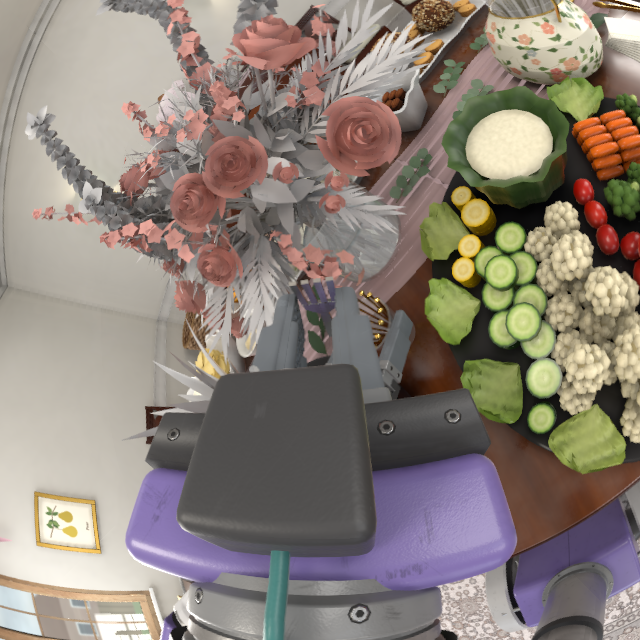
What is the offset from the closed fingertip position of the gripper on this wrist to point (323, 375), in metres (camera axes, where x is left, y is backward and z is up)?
(-0.001, 0.104, -0.016)

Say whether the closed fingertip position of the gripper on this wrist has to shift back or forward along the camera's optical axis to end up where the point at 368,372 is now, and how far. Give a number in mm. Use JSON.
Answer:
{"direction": "back", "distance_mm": 64}

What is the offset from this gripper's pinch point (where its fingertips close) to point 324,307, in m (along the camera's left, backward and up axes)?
(-0.003, -0.019, 0.003)

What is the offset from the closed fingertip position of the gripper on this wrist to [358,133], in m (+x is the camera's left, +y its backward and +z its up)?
(-0.030, -0.023, 0.139)

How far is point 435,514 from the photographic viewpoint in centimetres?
4.4

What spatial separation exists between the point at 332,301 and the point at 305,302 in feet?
0.054

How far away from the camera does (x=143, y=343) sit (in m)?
2.609

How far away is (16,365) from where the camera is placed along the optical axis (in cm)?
142.3

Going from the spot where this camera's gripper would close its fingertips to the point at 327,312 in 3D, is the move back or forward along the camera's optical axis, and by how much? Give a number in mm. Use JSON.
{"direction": "forward", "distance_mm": 32}

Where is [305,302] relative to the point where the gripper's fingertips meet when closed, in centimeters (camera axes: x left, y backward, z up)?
(0.8, -0.5, 0.5)

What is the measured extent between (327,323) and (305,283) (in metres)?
0.093

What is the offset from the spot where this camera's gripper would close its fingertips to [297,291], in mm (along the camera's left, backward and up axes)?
(11, 15, 10)

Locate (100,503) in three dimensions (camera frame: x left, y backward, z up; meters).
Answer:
(1.645, -1.303, -1.375)

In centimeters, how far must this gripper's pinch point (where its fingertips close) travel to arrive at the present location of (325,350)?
36.4

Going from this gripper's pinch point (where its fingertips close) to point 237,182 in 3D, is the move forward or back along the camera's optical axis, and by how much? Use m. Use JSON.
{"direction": "forward", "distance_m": 0.041}

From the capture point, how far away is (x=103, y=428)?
174.2cm

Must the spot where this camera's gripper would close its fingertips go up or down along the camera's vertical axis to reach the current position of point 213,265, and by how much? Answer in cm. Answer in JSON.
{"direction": "up", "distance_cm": 4.9}

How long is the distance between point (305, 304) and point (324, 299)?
13 mm

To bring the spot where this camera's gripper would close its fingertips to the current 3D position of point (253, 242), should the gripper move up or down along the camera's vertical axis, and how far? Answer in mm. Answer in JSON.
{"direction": "up", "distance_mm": 80}

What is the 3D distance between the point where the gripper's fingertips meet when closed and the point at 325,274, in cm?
15.8
